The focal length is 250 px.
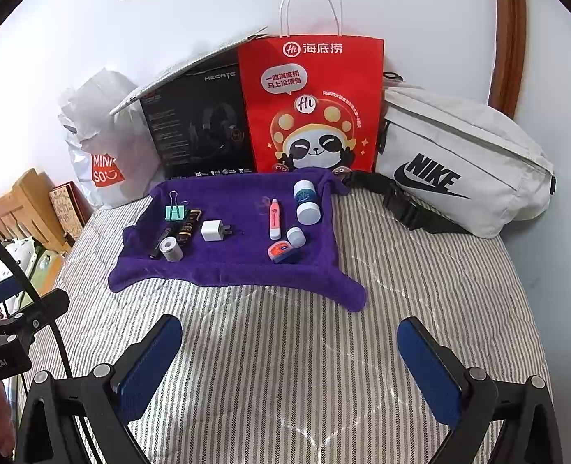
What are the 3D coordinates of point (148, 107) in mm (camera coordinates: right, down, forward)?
(-267, -245, 398)

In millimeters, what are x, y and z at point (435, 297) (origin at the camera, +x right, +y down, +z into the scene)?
(203, 87, 291)

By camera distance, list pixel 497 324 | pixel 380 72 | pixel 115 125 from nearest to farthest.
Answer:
pixel 497 324, pixel 380 72, pixel 115 125

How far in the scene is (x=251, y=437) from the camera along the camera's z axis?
0.652ft

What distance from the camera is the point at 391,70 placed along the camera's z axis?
401mm

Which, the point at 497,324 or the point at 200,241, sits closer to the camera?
the point at 497,324

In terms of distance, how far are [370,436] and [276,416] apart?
0.10 m

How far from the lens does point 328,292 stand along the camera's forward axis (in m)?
0.30

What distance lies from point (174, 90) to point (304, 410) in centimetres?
52.5

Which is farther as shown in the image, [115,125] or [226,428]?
[115,125]

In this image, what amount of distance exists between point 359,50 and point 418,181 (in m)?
0.24

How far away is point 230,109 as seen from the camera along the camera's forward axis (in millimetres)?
411

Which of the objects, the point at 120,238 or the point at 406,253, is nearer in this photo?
the point at 406,253

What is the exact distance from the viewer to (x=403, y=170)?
15.92 inches

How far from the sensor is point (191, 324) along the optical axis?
0.30m

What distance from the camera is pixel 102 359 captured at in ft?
0.85

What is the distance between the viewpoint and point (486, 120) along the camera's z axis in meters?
0.26

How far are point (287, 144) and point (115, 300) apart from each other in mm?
400

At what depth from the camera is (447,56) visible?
13.84 inches

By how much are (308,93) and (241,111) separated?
12.3 cm

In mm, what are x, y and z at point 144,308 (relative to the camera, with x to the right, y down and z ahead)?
(-211, 112, 323)

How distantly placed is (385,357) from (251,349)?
0.520 ft

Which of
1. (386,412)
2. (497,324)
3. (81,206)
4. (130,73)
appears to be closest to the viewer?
(386,412)
